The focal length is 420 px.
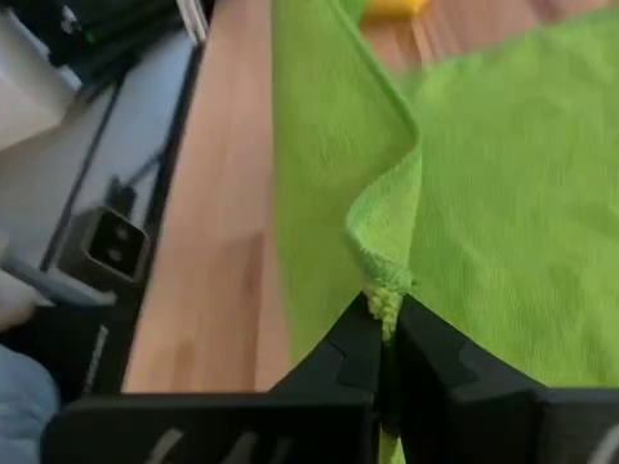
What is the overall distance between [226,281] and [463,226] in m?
0.163

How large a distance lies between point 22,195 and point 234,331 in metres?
1.799

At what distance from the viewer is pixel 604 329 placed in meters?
0.173

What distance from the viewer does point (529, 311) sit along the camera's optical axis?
0.191 m

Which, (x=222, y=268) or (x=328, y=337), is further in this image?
(x=222, y=268)

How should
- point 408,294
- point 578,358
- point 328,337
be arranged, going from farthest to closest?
point 578,358 → point 408,294 → point 328,337

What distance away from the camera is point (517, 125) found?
0.252 metres

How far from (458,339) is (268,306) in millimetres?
202

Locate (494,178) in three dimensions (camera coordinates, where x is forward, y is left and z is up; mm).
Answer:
(238, -109, 32)

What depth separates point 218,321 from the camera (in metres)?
0.277

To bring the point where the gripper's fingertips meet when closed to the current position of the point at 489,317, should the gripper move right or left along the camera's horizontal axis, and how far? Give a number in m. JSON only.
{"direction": "right", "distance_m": 0.067}

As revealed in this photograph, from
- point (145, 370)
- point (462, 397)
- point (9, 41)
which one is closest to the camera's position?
point (462, 397)

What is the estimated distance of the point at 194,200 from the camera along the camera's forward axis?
366mm

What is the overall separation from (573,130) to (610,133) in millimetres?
19

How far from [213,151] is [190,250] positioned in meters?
0.109

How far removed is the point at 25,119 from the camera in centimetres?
196.0

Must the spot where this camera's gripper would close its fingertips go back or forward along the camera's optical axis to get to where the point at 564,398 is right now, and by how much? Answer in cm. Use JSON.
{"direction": "back", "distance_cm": 7.4}

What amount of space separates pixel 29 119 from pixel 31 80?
0.168m

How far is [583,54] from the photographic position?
0.260m

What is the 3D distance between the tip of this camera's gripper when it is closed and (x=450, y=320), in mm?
109

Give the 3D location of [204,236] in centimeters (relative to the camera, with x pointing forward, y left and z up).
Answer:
(33.4, 8.1, -0.4)

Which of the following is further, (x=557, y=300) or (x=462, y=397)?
(x=557, y=300)

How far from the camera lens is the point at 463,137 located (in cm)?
26.0

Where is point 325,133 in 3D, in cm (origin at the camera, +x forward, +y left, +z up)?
(16.8, -0.7, 3.9)

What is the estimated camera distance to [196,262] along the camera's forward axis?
0.319m

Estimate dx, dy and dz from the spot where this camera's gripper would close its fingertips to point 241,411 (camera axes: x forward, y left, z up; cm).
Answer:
(-7.2, 2.6, 0.4)
